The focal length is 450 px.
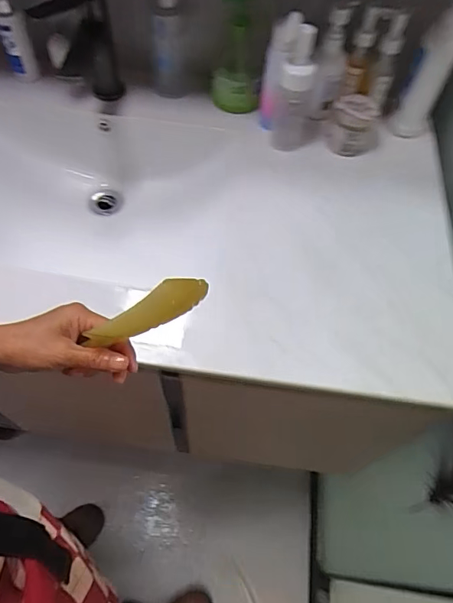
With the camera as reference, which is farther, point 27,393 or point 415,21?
point 27,393

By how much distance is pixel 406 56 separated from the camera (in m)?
0.651

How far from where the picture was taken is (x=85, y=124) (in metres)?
0.742

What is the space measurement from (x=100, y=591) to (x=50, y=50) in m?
0.857

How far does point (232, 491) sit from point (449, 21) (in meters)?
1.144

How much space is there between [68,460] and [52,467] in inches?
1.73

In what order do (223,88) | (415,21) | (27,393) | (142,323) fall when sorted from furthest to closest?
(27,393) > (223,88) > (415,21) > (142,323)

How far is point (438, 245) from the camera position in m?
0.618

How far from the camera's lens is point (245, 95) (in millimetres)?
721

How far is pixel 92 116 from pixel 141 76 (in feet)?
0.355

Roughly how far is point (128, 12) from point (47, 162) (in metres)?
0.277

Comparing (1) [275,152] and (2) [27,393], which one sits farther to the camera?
(2) [27,393]

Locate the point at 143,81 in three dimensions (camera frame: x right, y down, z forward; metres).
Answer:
(-0.142, -0.376, 0.749)

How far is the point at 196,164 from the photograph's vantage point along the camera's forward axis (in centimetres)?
76.0

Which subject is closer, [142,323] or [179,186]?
[142,323]

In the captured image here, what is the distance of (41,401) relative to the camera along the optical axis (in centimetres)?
80.5

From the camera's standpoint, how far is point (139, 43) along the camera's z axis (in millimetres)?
697

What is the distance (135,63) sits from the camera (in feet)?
2.387

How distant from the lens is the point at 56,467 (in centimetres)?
120.7

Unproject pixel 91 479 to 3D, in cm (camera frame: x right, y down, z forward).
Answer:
(-37.0, 48.8, 121.8)

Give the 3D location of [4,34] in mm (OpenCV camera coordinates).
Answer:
(-351, -422, 686)

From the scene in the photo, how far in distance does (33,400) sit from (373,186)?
0.678m

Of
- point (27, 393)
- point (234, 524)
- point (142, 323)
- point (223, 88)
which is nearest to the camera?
point (142, 323)
